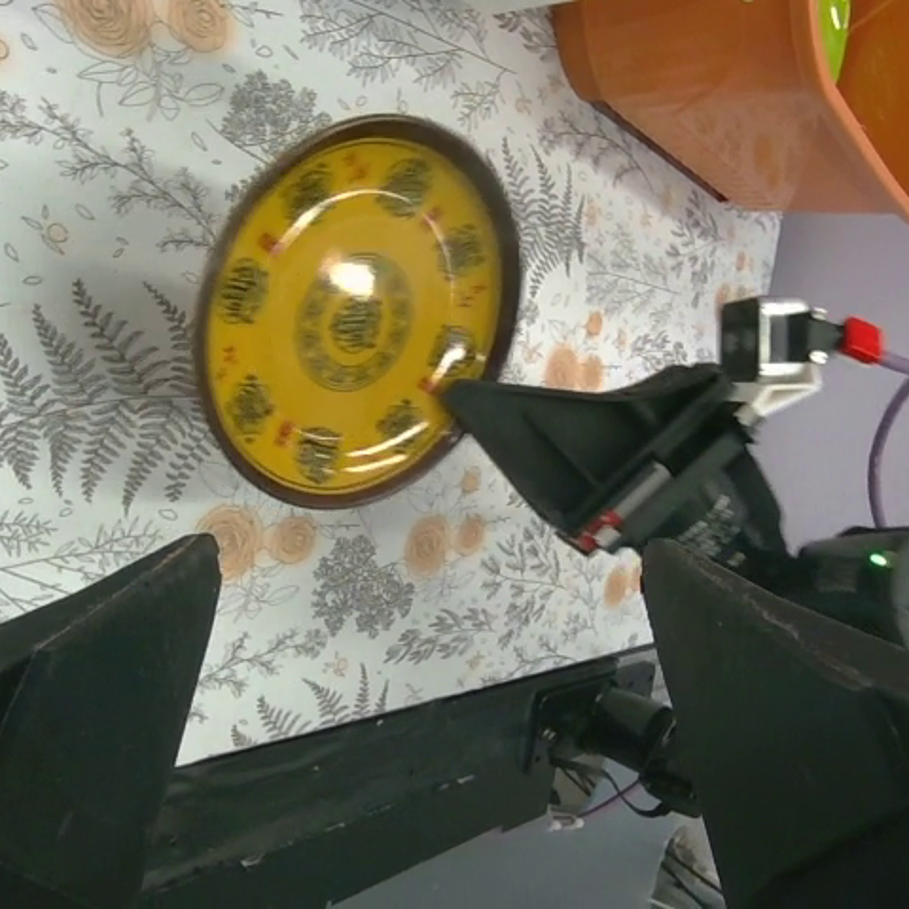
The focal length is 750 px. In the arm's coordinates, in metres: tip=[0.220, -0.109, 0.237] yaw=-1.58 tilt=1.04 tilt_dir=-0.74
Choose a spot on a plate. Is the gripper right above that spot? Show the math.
Plate: at (353, 309)
Spot straight below the gripper: (21, 438)
Offset right in the picture ≈ 0.090 m
Offset up in the picture ≈ 0.050 m
Picture right, in the arm's axes = (cos(yaw), sin(yaw)) = (cos(-1.58), sin(-1.58)) = (-0.009, -1.000)
Picture up, in the arm's axes = (-sin(yaw), cos(yaw)) = (1.000, -0.009)
Move = offset right × picture right + offset up × picture up = 0.090 × (-0.009, -1.000) + 0.050 × (1.000, -0.009) = (0.049, -0.090) m
New position = tip + move = (0.220, -0.109) + (0.049, -0.090) = (0.269, -0.199) m
Length of the move = √(0.049² + (-0.090)²) = 0.102 m
Lined up (within 0.02 m)? 0.102 ≥ 0.02, so no
